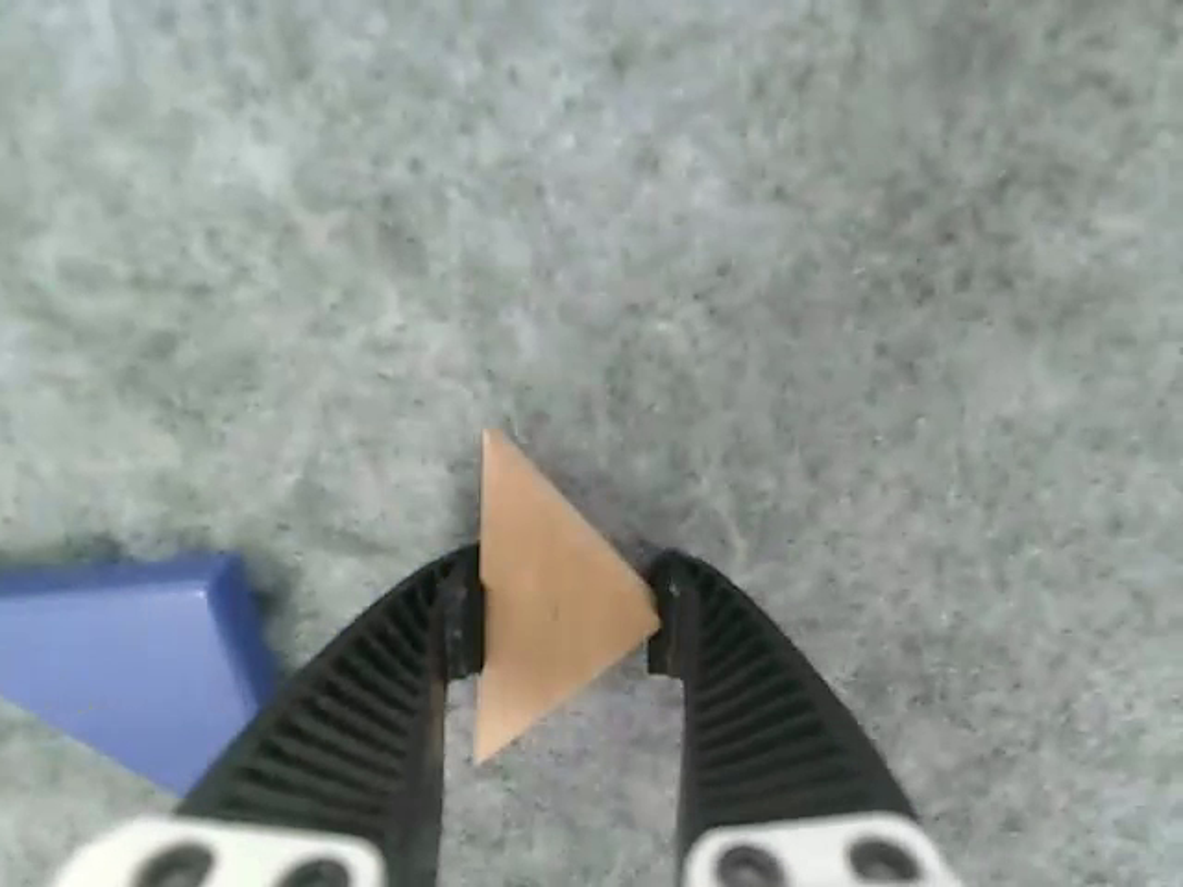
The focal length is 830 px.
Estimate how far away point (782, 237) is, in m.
0.108
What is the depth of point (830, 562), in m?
0.121
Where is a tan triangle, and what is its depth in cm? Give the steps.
Pixel: (568, 608)
Edge pixels: (486, 595), (649, 599)
Size in pixels = √((649 − 486)² + (599 − 595)²) = 163 px
True size ≈ 2.2 cm
Depth = focal length × true size ÷ size in pixels = 830 × 2.2 ÷ 163 = 11.2 cm
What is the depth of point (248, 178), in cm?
10.1
